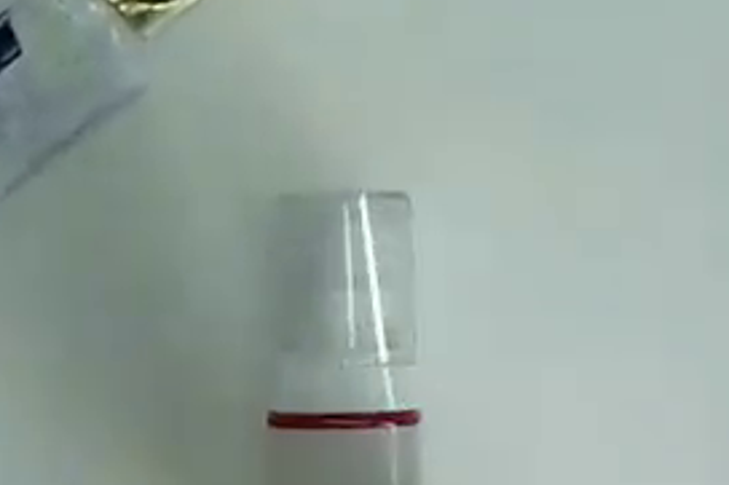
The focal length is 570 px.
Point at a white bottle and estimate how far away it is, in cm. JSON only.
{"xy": [341, 422], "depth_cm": 10.1}
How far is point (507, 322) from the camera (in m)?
0.126
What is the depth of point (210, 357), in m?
0.126
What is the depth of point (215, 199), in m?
0.128
